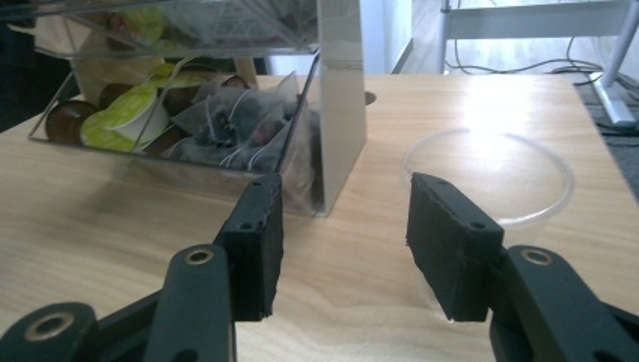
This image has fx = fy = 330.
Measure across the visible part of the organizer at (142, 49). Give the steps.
Actual span: about 29.6 cm
Edges: (48, 107), (363, 107)
Apparent span = 363 - 48 = 315 px
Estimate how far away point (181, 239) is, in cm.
27.4
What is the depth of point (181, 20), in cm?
23.1
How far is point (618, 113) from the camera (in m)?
1.328
